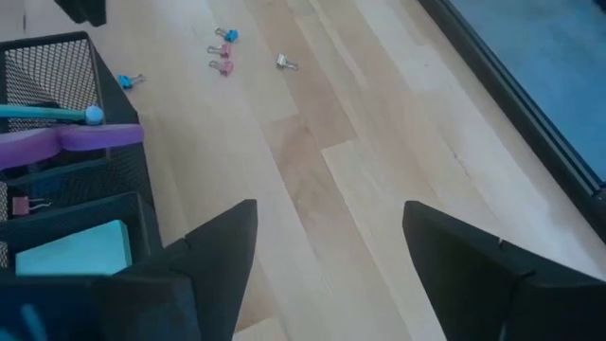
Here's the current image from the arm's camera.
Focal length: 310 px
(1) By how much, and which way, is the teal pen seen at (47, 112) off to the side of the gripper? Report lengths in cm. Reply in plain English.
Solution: For the teal pen seen at (47, 112): 17.4 cm left.
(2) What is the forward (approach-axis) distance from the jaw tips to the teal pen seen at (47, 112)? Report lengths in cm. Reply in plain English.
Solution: About 9.9 cm along the axis.
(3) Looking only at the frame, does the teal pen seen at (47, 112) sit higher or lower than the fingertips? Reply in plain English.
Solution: The teal pen seen at (47, 112) is higher in the frame.
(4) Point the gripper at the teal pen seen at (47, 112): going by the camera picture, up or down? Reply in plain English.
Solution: Up, in the camera frame.
